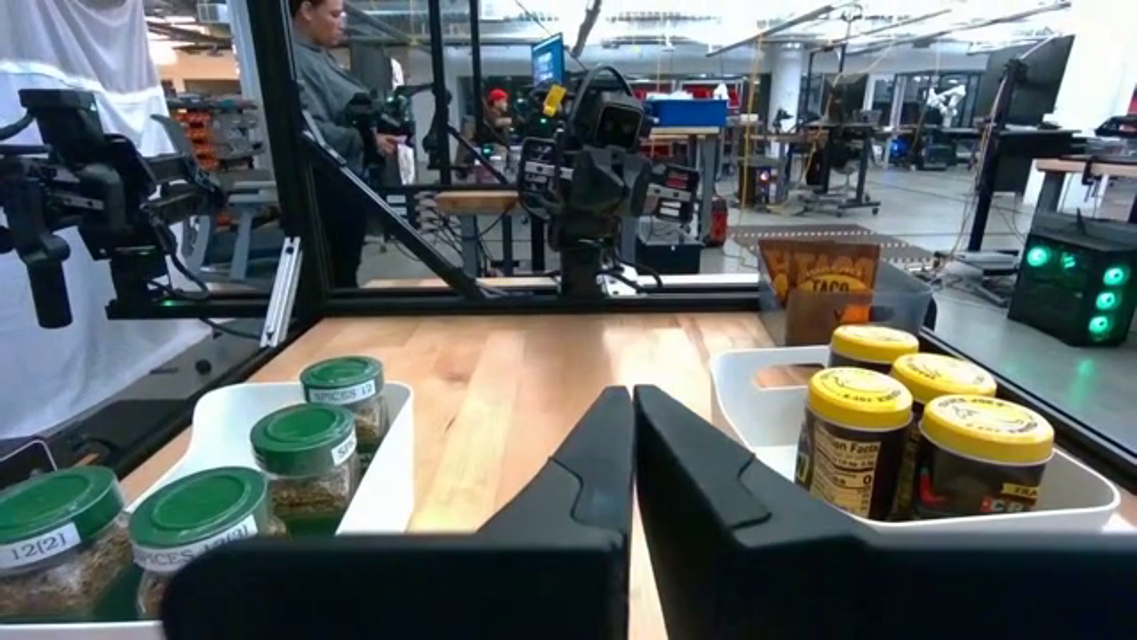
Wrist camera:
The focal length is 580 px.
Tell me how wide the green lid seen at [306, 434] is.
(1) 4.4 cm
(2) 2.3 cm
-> (1)
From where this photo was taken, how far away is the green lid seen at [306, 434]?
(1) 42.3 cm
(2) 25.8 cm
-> (2)
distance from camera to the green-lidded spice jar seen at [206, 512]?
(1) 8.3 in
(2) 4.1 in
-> (1)
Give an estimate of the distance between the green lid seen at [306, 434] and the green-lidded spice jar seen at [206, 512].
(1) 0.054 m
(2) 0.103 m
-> (1)
